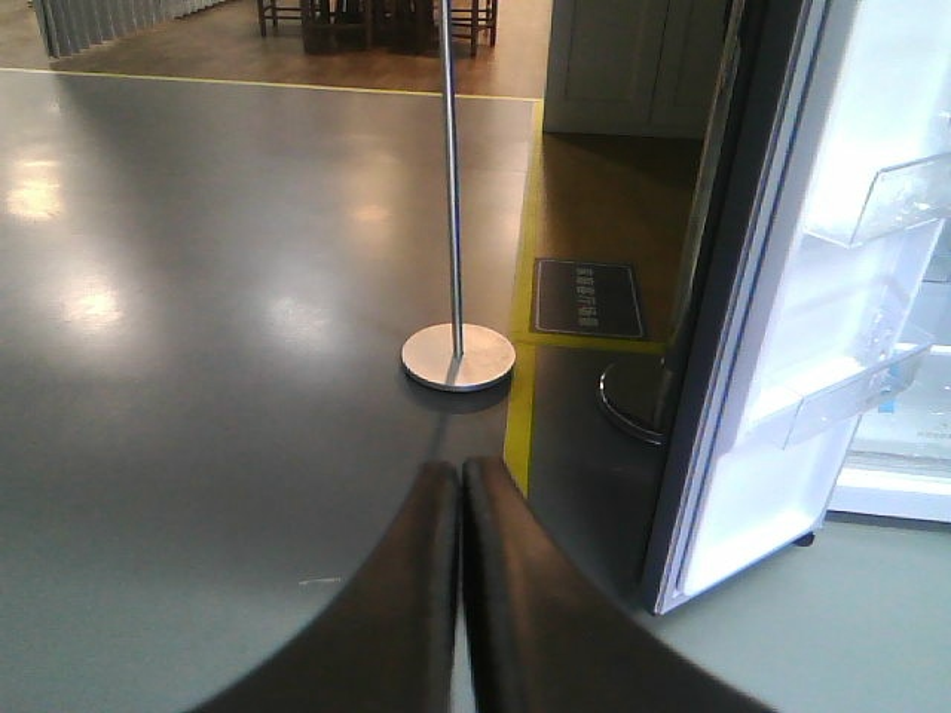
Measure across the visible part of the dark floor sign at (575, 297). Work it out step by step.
Real span ~ 28.1 cm
Edge pixels: (536, 294), (638, 302)
Span in the image = sqrt((638 - 536)**2 + (302 - 294)**2) = 102 px
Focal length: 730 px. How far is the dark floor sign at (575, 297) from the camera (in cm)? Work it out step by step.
Depth = focal length * real span / span in the image = 730 * 28.1 / 102 = 201.1 cm
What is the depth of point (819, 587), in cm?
120.4
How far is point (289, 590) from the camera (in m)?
1.196
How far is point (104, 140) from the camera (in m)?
3.210
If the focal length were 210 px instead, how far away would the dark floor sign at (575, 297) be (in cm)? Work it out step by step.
Depth = focal length * real span / span in the image = 210 * 28.1 / 102 = 57.9 cm
